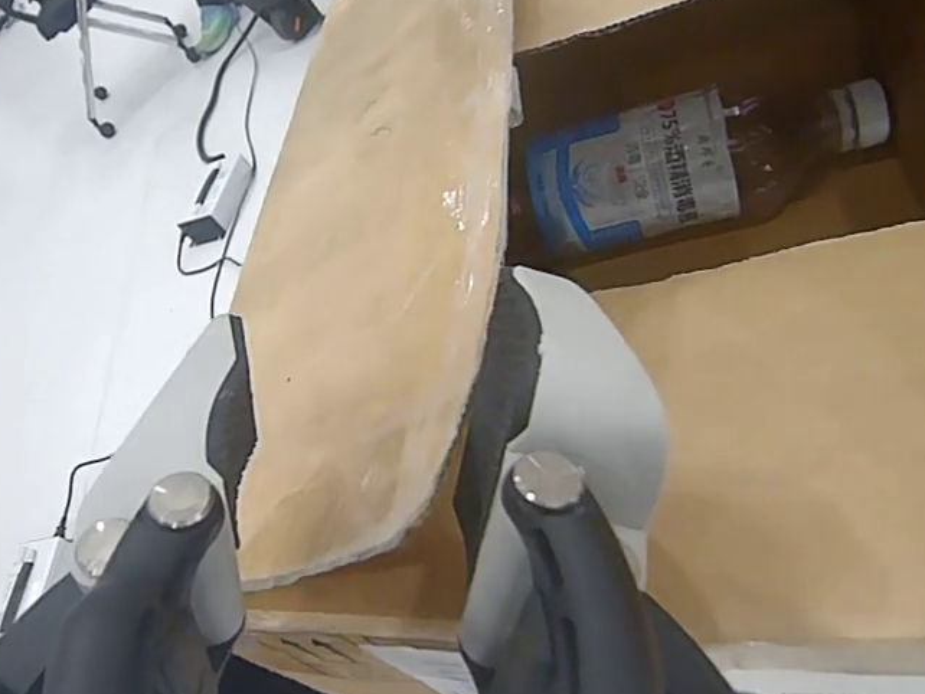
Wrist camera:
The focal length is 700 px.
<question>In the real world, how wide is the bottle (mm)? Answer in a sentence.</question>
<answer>The real width of the bottle is roughly 60 mm.</answer>
